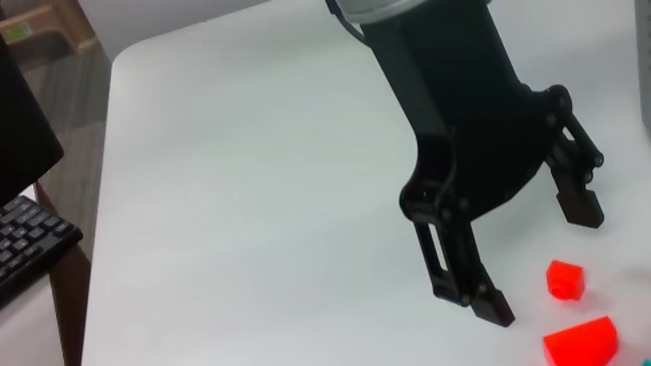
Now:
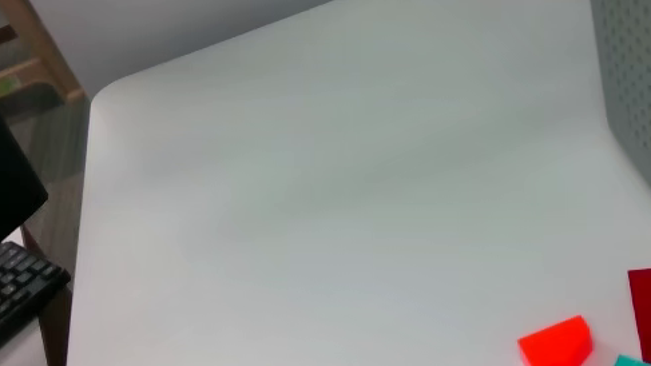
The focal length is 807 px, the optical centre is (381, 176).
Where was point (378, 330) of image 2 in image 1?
[400, 317]
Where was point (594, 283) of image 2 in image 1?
[620, 283]
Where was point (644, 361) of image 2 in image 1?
out of view
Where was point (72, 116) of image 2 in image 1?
[83, 68]
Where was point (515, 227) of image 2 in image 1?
[541, 220]
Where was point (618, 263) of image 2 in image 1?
[647, 262]
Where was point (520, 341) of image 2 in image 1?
[545, 338]
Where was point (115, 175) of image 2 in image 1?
[136, 141]
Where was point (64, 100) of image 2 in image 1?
[75, 50]
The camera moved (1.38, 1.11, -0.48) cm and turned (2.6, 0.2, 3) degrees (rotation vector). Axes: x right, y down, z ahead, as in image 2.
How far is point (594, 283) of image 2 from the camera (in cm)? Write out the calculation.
In image 1: (620, 283)
Lens distortion: small
Corrected for the turn = (620, 283) rotated by (-2.6, -0.2, -3) degrees = (625, 308)
Disparity in x = 625 - 594 = 31 px
Pixels from centre = 625 - 381 = 244 px
Depth = (focal length × move right - pixels from centre × move ahead) / disparity = (807 × 1.38 - 244 × (-0.48)) / 31 = (1113.66 - (-117.12)) / 31 = 1230.78 / 31 = 39.7 cm
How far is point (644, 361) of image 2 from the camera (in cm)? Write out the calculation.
In image 1: out of view, so can't triangulate
Depth by eye ≈ 35.3 cm
